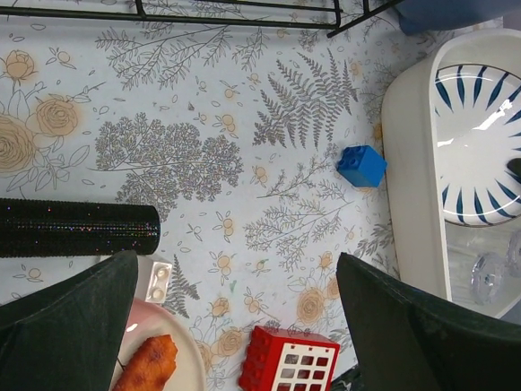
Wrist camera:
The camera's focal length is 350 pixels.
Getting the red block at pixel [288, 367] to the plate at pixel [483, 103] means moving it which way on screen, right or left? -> right
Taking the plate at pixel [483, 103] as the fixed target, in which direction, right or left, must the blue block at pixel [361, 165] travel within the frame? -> right
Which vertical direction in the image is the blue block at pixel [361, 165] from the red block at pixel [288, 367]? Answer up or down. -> up
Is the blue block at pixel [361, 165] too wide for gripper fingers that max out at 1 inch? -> yes
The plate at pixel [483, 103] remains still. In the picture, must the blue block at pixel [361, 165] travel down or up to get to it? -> up
